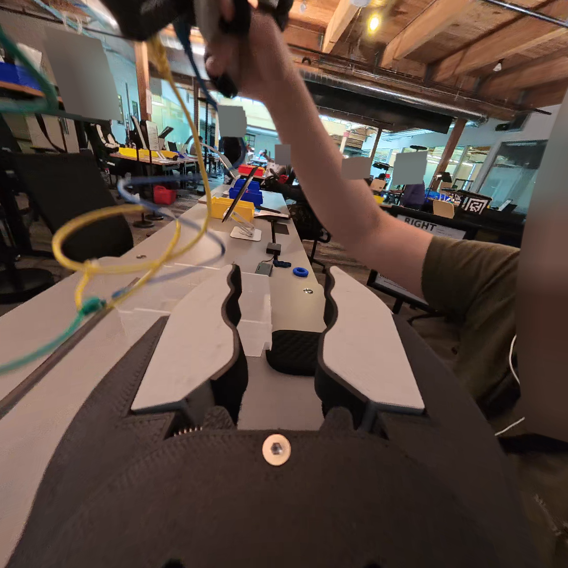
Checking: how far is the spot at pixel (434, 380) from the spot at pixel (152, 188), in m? 4.745 m
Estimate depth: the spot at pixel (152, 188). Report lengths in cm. 394.2 cm
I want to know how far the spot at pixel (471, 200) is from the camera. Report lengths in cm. 224.9 cm
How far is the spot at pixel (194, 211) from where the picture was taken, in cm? 163.7 cm
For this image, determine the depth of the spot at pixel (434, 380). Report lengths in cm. 6.8 cm
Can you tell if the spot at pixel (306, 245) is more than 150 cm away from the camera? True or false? true
